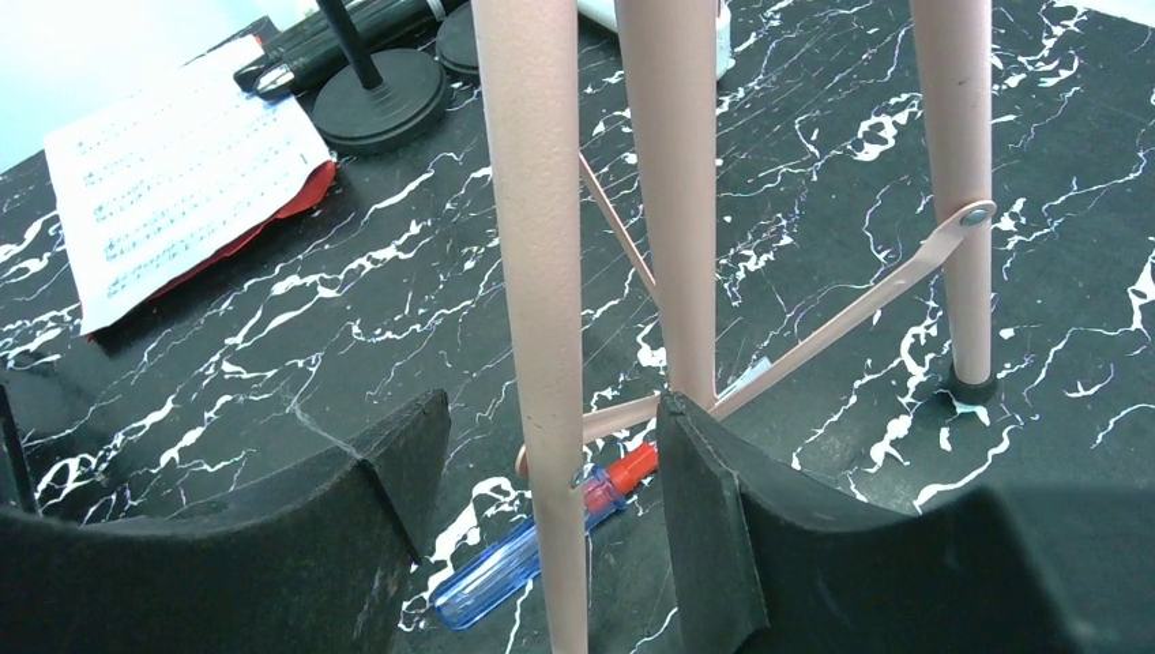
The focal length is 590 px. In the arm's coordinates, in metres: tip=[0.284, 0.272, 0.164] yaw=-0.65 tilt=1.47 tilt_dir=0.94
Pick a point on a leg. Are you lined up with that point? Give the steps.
Leg: at (542, 82)
Going straight down, the gripper lands at: (623, 548)
Offset right in the picture ~ 0.019 m (measured parallel to the ground, though from here the point appears left of the landing spot)
Offset up in the picture ~ 0.007 m
Picture right, in the arm's axes = (cos(yaw), sin(yaw)) = (cos(-0.65), sin(-0.65)) = (0.796, -0.605)
Picture up, in the arm's axes = (-sin(yaw), cos(yaw)) = (0.605, 0.796)
Move = offset right * picture right + offset up * picture up = 0.019 * (0.796, -0.605) + 0.007 * (0.605, 0.796) = (0.019, -0.006) m
New position = tip + move = (0.284, 0.272) + (0.019, -0.006) = (0.303, 0.266) m
Length of the move = sqrt(0.019**2 + (-0.006)**2) = 0.01992 m
Lined up (within 0.02 m)? 0.01992 < 0.02, so yes
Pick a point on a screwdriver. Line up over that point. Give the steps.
Screwdriver: at (503, 568)
Going straight down, the gripper lands at: (623, 548)
Offset right in the picture ~ -0.051 m
Offset up in the picture ~ -0.011 m
Picture right, in the arm's axes = (cos(yaw), sin(yaw)) = (cos(-0.65), sin(-0.65)) = (0.796, -0.605)
Picture up, in the arm's axes = (-sin(yaw), cos(yaw)) = (0.605, 0.796)
Move = offset right * picture right + offset up * picture up = -0.051 * (0.796, -0.605) + (-0.011) * (0.605, 0.796) = (-0.047, 0.022) m
New position = tip + move = (0.284, 0.272) + (-0.047, 0.022) = (0.237, 0.294) m
Length of the move = sqrt((-0.047)**2 + 0.022**2) = 0.052 m
Lined up already (within 0.02 m)? 0.052 >= 0.02, so no
